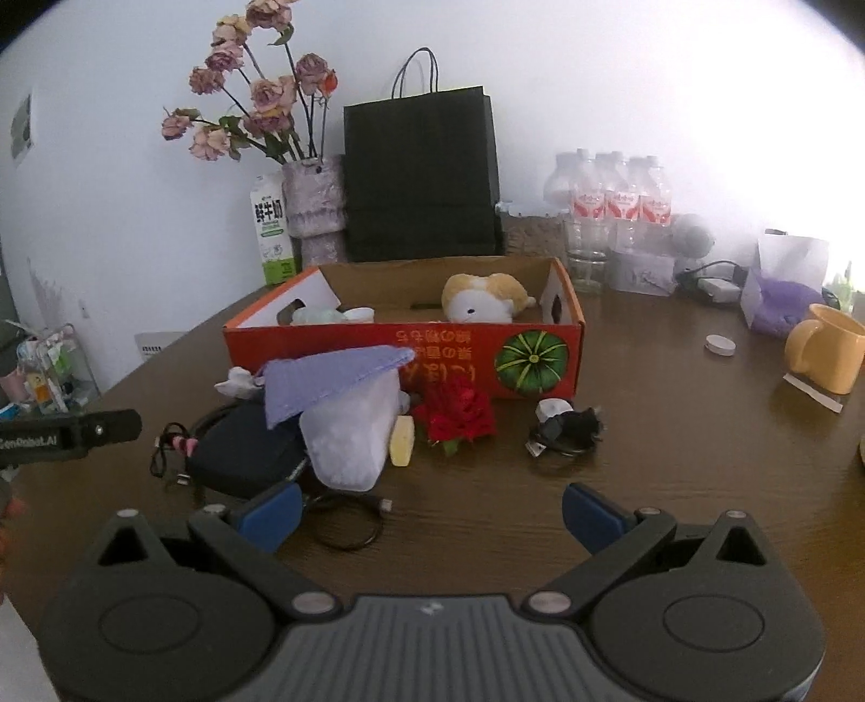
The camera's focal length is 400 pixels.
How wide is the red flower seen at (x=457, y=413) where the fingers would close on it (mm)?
It's about 53 mm across.

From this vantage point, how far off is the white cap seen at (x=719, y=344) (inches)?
I'd estimate 15.2 in.

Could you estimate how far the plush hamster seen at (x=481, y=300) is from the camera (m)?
It's about 0.414 m away.

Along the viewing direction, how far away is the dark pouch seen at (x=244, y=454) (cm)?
Around 22.7 cm.

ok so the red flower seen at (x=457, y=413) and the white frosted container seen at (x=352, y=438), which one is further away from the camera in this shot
The red flower, I'd say.

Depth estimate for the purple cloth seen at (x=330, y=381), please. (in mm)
238 mm.

